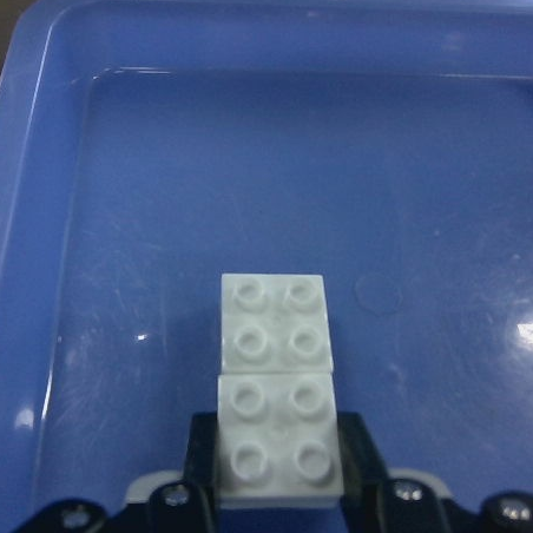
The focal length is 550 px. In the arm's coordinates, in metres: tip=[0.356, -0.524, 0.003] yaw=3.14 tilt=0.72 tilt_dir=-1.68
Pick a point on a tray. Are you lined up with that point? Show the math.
Tray: at (34, 203)
Where the gripper would land, going straight down: (276, 448)
Gap right in the image ≈ -0.078 m
Gap up in the image ≈ 0.072 m
Image right, in the arm's axes = (cos(yaw), sin(yaw)) = (cos(3.14), sin(3.14)) = (-1.000, 0.002)
Image up, in the arm's axes = (-sin(yaw), cos(yaw)) = (-0.002, -1.000)
Move = gap right × image right + gap up × image up = -0.078 × (-1.000, 0.002) + 0.072 × (-0.002, -1.000) = (0.078, -0.072) m
Target = tip + move = (0.356, -0.524) + (0.078, -0.072) = (0.434, -0.596) m
Distance to move = √(0.078² + (-0.072)²) = 0.106 m
Lined up (within 0.02 m)? 0.106 ≥ 0.02, so no
